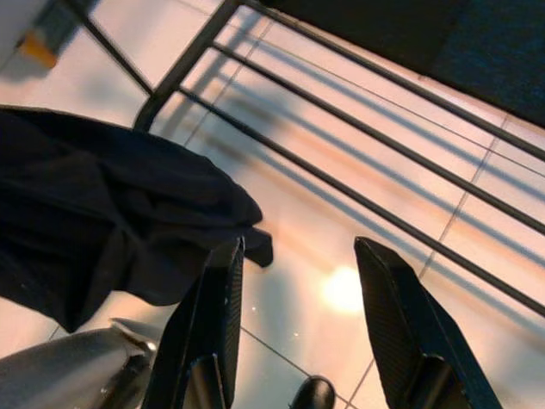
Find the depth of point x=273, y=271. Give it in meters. 0.709 m
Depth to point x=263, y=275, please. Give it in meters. 0.710 m
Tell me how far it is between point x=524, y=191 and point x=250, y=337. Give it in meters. 0.588 m
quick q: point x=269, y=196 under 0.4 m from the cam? No
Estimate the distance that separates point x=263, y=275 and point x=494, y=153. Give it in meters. 0.509 m
